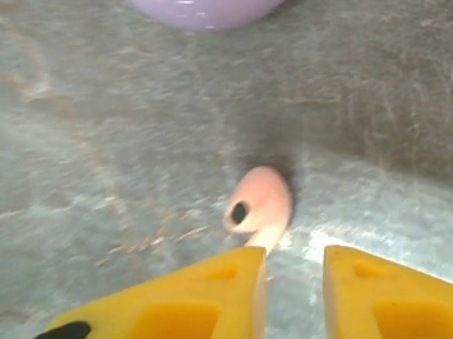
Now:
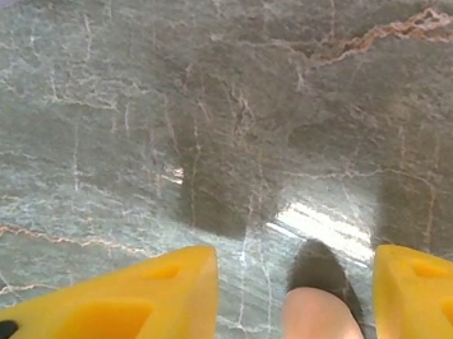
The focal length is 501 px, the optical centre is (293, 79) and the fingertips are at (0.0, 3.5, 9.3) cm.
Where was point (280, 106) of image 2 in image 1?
out of view
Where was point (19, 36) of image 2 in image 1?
[257, 50]
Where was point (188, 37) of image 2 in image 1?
[400, 27]
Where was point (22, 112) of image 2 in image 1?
[260, 116]
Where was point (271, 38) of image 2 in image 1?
out of view
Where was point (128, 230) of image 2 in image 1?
[355, 214]
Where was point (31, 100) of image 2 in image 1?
[267, 104]
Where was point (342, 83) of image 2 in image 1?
out of view
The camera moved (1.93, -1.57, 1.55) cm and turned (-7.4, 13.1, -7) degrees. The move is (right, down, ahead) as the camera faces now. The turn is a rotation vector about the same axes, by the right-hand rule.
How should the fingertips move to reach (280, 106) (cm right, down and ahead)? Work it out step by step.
Same point in image 1: out of view, so can't triangulate
Depth ≈ 9.2 cm
Right of the camera = (x - centre x) × depth / focal length = (280 - 293) × 9.2 / 501 = -0.2 cm
Down from the camera = (y - centre y) × depth / focal length = (106 - 79) × 9.2 / 501 = 0.5 cm
From the fingertips = (right, down, depth) - fingertips = (-0.2, 0.5, 9.2) - (0.0, 3.5, 9.3) = (-0.2, -3.0, -0.1) cm
Is that point where the fingertips would close? no
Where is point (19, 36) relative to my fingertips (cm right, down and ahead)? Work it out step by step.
Same point in image 1: (257, 50)
Lens distortion: small
With the camera's turn undone = (257, 50) rotated by (7.4, -13.1, 7) degrees = (145, -30)
Shift in x = 145 - 19 = 126 px
Pixels from centre = 145 - 293 = -148 px
Depth = (focal length × move right - pixels from centre × move ahead) / shift = (501 × 1.93 - (-148) × 1.55) / 126 = (966.93 - (-229.4)) / 126 = 1196.33 / 126 = 9.5 cm
Right of the camera = (x - centre x) × depth / focal length = (19 - 293) × 9.5 / 501 = -5.2 cm
Down from the camera = (y - centre y) × depth / focal length = (36 - 79) × 9.5 / 501 = -0.8 cm
From the fingertips = (right, down, depth) - fingertips = (-5.2, -0.8, 9.5) - (0.0, 3.5, 9.3) = (-5.2, -4.3, 0.2) cm
Is that point where the fingertips would close? no
